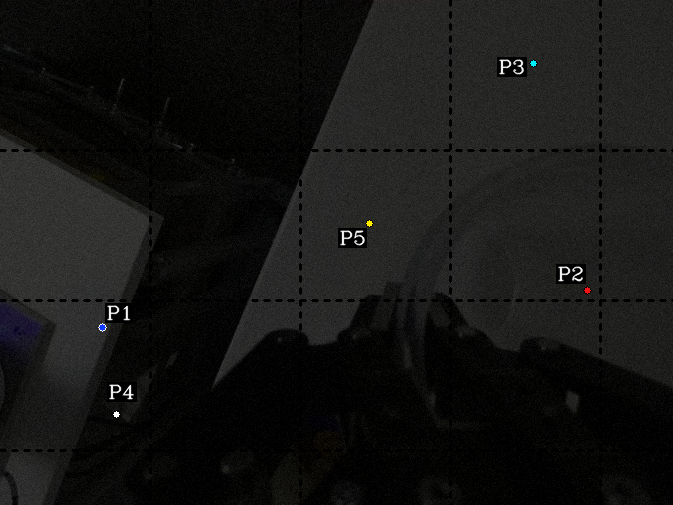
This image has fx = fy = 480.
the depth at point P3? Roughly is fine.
About 11 in from the camera.
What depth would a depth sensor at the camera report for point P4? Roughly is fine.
About 43 in from the camera.
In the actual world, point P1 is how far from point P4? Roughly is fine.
About 26 in apart.
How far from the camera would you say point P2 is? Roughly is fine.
Looks like 11 in.
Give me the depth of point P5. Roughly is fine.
Close to 12 in.
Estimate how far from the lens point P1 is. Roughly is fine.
Its depth is about 21 in.
